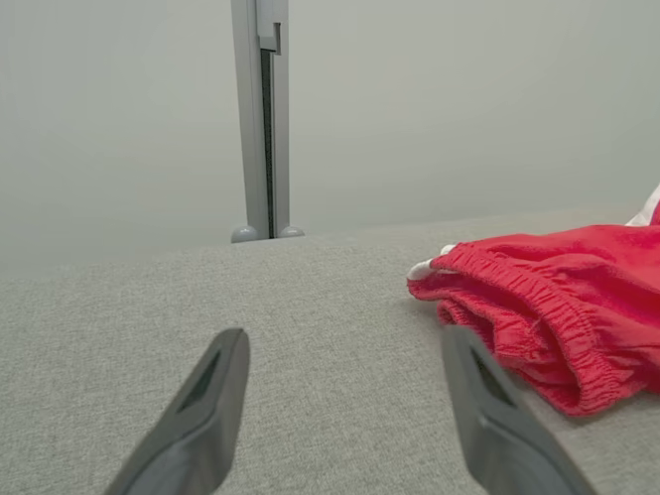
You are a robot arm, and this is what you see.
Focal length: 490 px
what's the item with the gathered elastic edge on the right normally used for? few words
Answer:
Being worn as clothing
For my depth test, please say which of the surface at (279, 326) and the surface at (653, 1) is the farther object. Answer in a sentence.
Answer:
I'd go with the surface at (653, 1).
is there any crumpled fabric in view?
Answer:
Yes, there's a crumpled piece of fabric on the right.
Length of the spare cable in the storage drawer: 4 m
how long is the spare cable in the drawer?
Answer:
The spare cable is 4 m long.
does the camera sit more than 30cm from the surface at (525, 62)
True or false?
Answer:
true
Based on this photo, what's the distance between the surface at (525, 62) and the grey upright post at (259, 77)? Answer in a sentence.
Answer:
They're about 39cm apart.
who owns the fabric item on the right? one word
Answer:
Unknown
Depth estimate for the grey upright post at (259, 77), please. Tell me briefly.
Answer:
Depth: 66cm.
